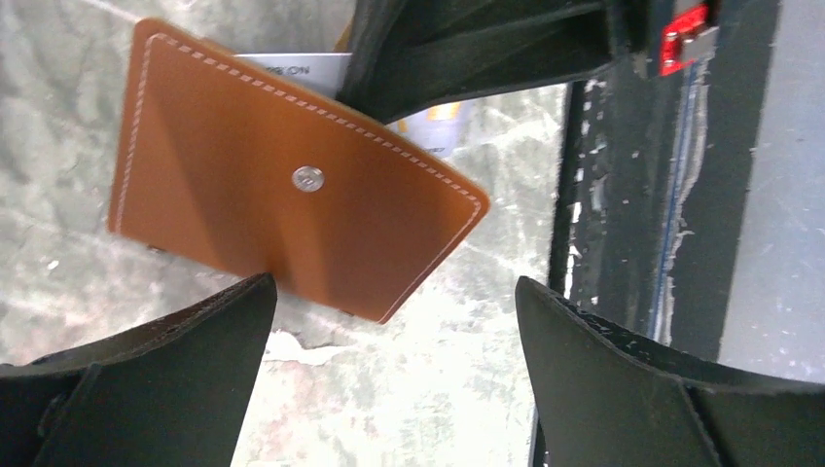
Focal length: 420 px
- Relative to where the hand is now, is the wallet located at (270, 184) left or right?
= left
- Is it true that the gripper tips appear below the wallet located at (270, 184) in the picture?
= yes
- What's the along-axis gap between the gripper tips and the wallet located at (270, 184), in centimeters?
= 1.2
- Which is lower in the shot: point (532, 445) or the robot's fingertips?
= point (532, 445)
